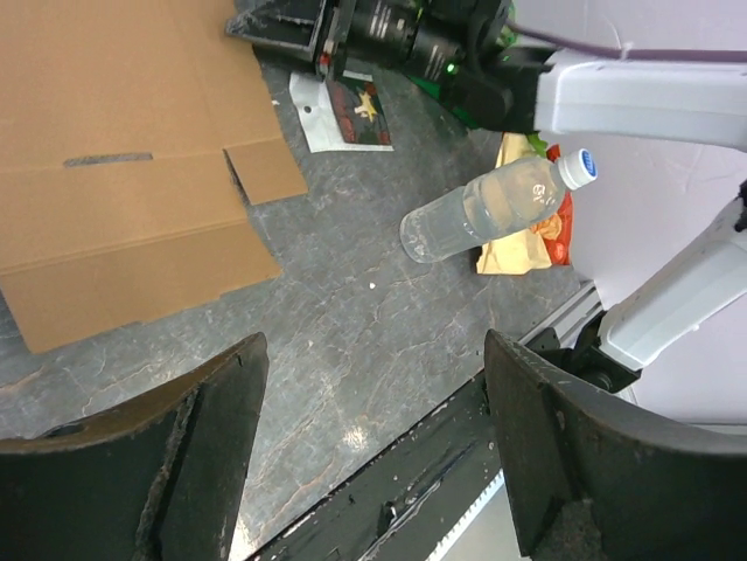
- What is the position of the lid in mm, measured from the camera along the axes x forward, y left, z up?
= (383, -165, 95)
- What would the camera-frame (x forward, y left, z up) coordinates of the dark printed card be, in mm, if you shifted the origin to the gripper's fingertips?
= (362, 25, 217)
